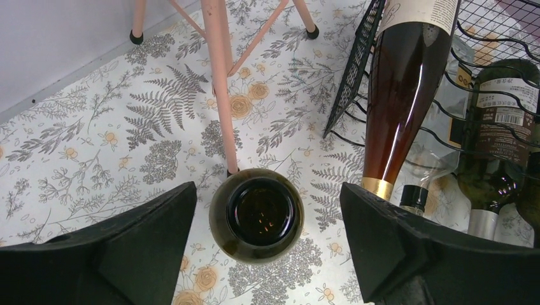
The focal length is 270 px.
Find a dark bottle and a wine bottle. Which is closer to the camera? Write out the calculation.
Dark bottle: at (490, 175), depth ≈ 35.3 cm
Wine bottle: at (415, 34), depth ≈ 26.5 cm
Comparison: 26.5 < 35.3
Closer to the camera: wine bottle
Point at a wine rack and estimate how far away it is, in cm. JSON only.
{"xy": [497, 27], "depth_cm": 48.4}
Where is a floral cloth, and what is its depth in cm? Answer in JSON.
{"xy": [117, 140], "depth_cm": 40.0}
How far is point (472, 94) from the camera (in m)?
0.410
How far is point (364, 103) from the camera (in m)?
0.437
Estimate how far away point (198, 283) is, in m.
0.364
